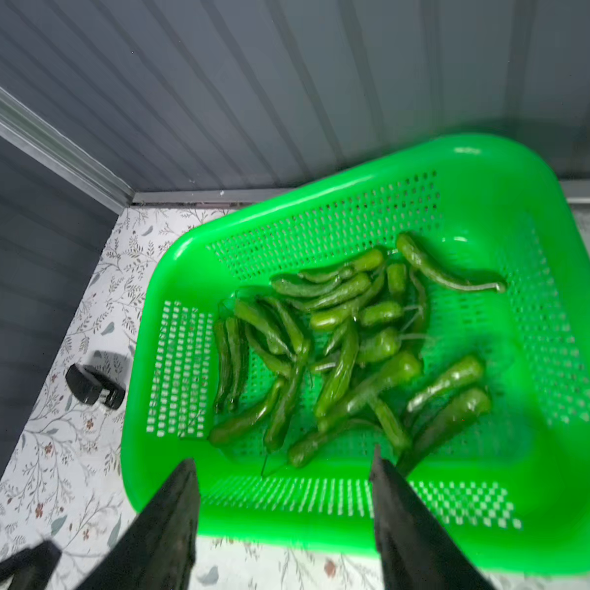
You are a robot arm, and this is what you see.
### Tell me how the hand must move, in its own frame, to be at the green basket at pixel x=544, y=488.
15.9 cm to the right; 10.9 cm down; 7.2 cm forward

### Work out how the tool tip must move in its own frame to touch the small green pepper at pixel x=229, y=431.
6.4 cm to the left; 19.3 cm down; 18.7 cm forward

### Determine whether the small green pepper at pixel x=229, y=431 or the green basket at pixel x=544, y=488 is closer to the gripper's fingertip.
the green basket

